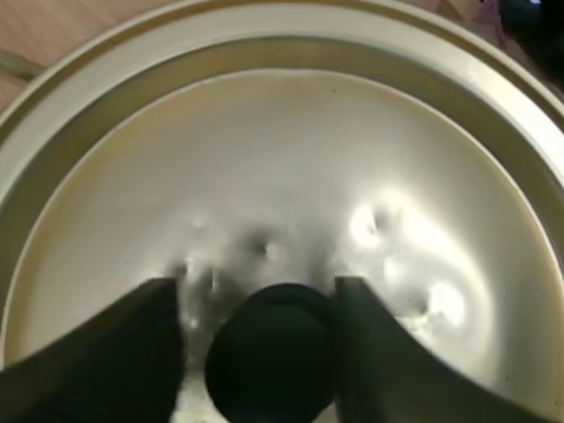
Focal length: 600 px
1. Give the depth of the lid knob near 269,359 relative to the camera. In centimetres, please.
11.0 centimetres
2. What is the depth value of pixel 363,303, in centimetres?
11.0 centimetres
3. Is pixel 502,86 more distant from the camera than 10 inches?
no
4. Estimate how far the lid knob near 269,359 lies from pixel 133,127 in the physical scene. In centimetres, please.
6.9 centimetres
